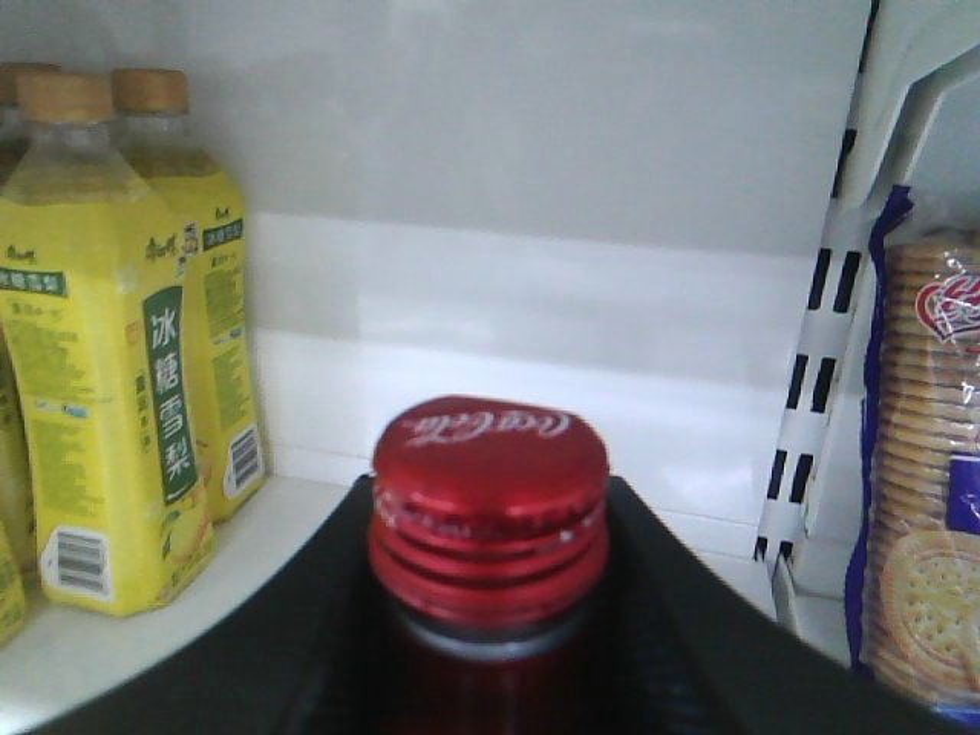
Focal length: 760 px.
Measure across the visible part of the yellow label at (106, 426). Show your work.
Physical size ≈ 16.9 cm
Endpoints: (81, 203), (127, 612)
Size in the image = √((127 − 81)² + (612 − 203)²) = 412 px
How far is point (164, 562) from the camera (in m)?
0.324
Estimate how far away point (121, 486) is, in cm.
30.1
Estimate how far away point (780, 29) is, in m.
0.308
